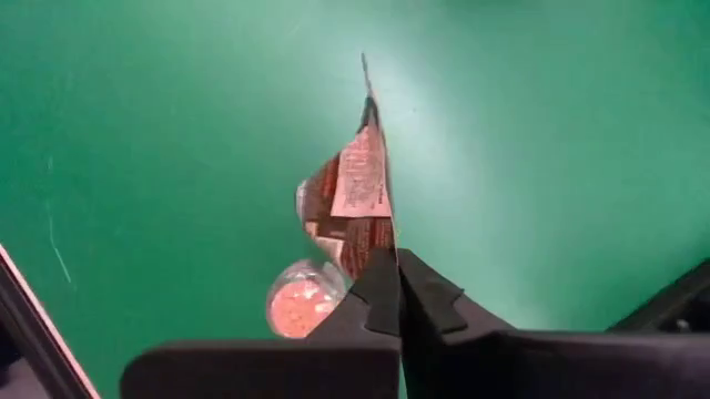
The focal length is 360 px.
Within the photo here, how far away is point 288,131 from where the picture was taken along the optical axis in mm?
219

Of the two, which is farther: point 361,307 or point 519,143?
point 519,143

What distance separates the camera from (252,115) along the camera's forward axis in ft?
0.71

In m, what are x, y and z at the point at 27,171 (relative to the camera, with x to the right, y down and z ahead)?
(-0.199, -0.019, 0.212)

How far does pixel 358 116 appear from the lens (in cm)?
22.0

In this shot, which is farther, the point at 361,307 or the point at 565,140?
the point at 565,140

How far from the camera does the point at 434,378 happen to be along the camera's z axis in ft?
0.22

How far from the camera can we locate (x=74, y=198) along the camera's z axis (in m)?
0.21

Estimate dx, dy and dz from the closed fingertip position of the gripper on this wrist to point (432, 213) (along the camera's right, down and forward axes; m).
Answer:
(0.033, -0.012, 0.110)

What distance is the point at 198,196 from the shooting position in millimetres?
216

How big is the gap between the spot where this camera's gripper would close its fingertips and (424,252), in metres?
0.11

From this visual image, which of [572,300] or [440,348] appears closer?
[440,348]

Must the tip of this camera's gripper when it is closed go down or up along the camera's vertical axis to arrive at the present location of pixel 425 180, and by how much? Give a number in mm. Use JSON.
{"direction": "up", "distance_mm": 32}

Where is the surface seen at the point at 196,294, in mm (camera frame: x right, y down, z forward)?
(-98, 55, 214)

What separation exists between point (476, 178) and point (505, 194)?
0.067 feet

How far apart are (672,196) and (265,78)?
0.26 meters

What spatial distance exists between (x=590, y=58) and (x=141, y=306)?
0.32 metres

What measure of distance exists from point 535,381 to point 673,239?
25.7 centimetres

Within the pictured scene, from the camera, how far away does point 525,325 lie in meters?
0.22

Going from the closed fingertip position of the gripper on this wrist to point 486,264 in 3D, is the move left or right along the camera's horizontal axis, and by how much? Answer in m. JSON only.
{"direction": "right", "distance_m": 0.067}

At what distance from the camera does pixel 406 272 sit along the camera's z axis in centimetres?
8.7

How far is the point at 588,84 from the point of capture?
0.739 feet

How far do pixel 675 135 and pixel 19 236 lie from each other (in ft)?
1.33

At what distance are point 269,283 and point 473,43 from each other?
19.5 cm

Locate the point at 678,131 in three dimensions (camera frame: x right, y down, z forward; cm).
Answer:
(20.0, -4.5, 22.3)
